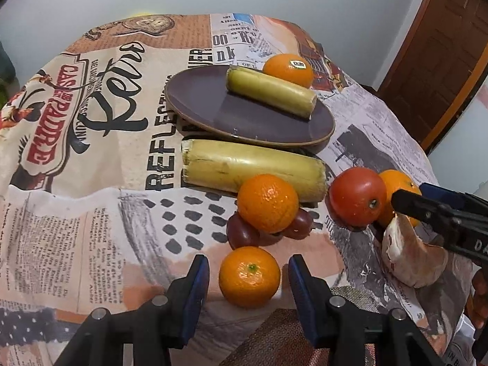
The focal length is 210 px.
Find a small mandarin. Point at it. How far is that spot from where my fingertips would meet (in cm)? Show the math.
Where the fingertips would meet: at (249, 261), depth ≈ 13.1 cm
Small mandarin: at (249, 275), depth ≈ 10.4 cm
Ahead = object depth - fingertip depth = 10.4 - 13.1 = -2.7 cm
Right of the fingertips ≈ 0.0 cm
Down from the fingertips ≈ 0.1 cm
Distance = √(ahead² + right² + down²) = √((-2.7)² + 0.0² + 0.1²) = 2.7 cm
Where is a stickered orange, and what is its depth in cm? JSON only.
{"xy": [288, 70], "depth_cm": 21.9}
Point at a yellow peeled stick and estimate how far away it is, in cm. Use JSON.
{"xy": [270, 91], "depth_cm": 21.4}
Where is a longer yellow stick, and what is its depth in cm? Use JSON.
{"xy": [249, 169], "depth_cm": 14.2}
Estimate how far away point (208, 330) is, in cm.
10.2
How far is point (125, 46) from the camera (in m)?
0.259
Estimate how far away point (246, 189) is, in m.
0.123
